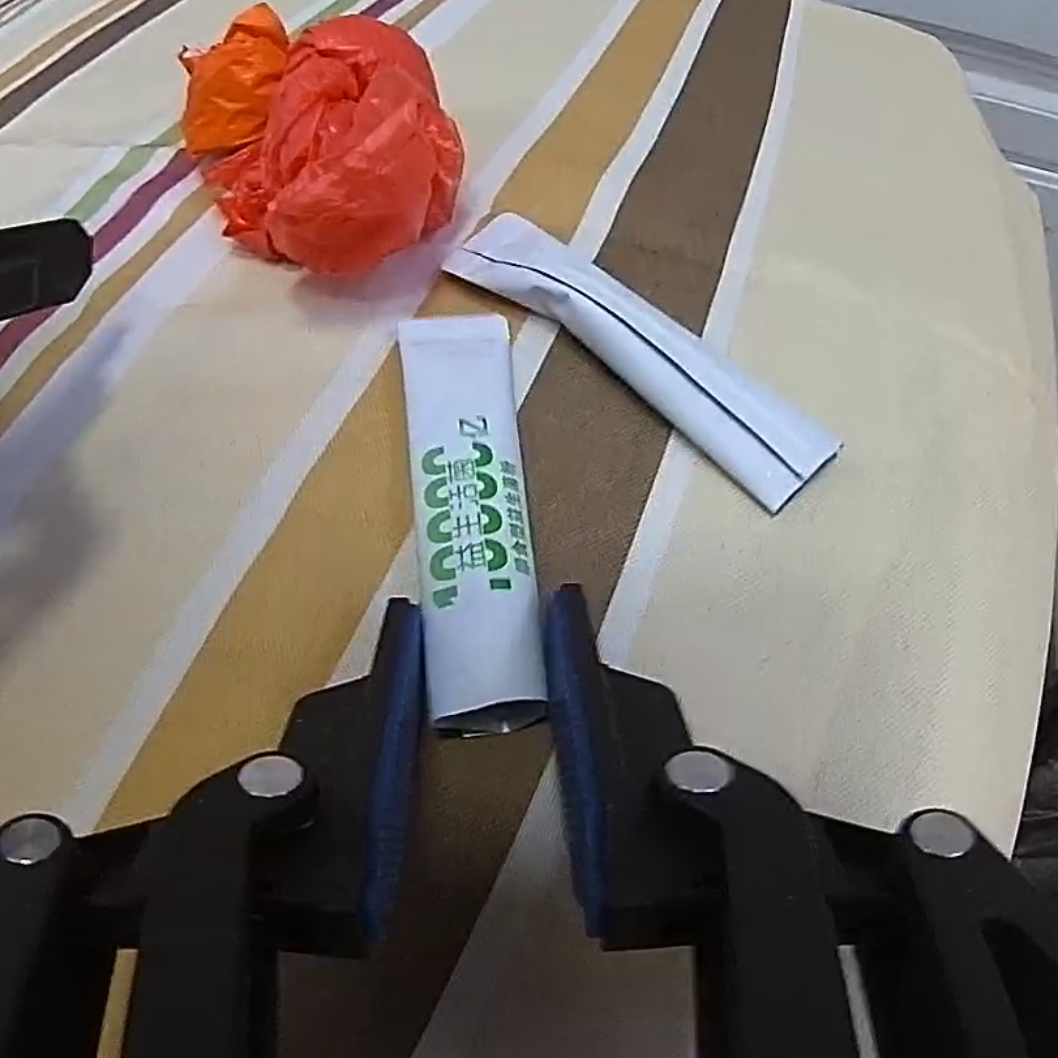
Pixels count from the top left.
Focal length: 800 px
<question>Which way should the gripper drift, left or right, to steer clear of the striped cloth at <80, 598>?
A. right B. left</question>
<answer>A. right</answer>
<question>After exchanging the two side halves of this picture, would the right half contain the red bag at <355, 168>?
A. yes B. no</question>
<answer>A. yes</answer>
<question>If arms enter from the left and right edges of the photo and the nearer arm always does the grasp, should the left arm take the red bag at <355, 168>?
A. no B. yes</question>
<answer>B. yes</answer>
